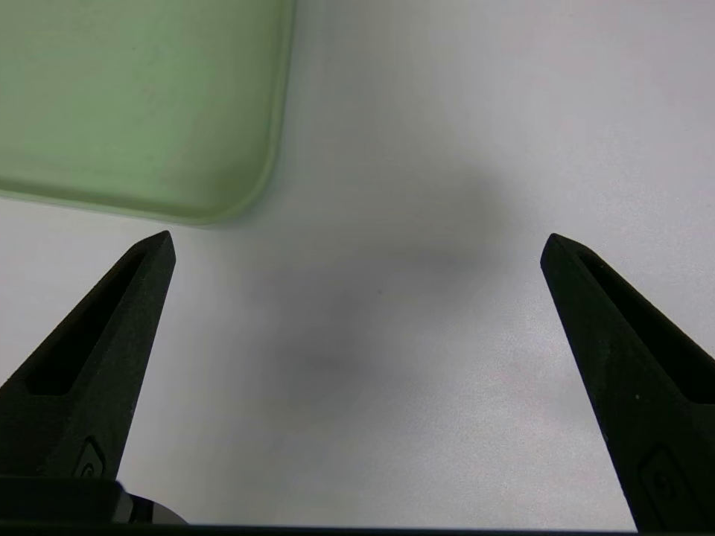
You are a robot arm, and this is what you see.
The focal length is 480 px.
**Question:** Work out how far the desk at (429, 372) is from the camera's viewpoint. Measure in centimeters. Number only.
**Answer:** 20.2

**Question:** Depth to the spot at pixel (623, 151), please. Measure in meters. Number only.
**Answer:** 0.182

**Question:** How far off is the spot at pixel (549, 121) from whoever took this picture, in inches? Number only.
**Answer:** 7.2

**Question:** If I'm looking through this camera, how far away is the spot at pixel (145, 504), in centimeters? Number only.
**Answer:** 23.2

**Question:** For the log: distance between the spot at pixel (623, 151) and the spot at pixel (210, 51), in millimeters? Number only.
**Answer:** 165

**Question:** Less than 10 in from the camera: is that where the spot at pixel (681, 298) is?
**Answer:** Yes.

